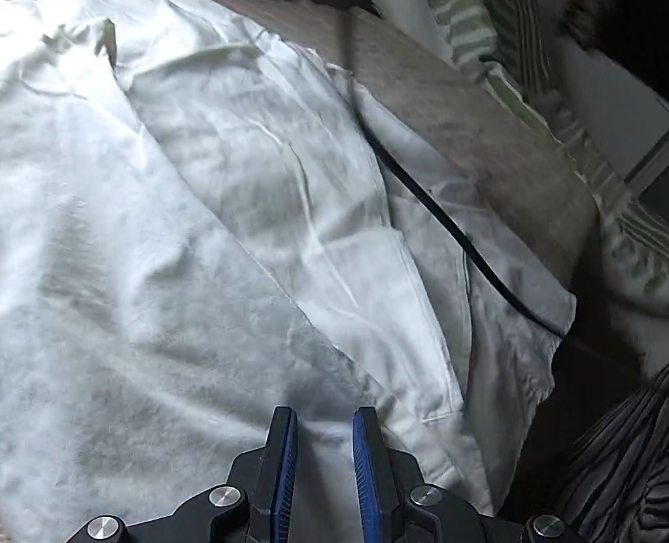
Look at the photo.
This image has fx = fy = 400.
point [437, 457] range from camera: 12 centimeters
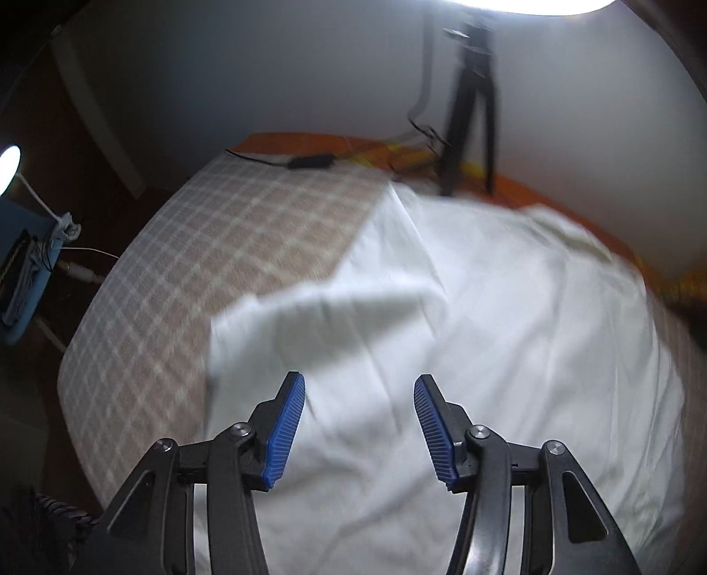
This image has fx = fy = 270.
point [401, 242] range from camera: 24 centimeters
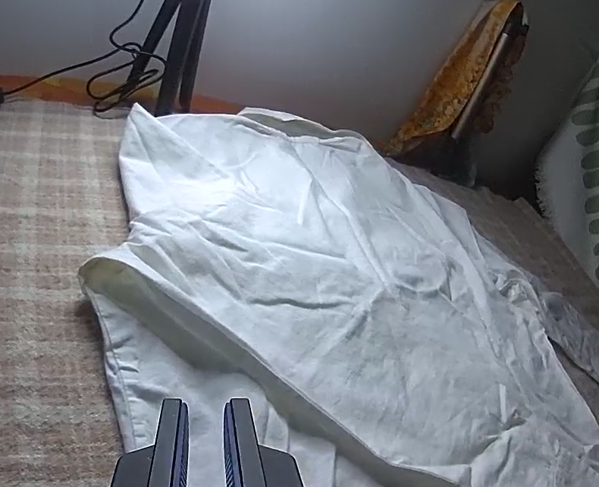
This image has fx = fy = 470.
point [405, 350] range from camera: 33 centimeters
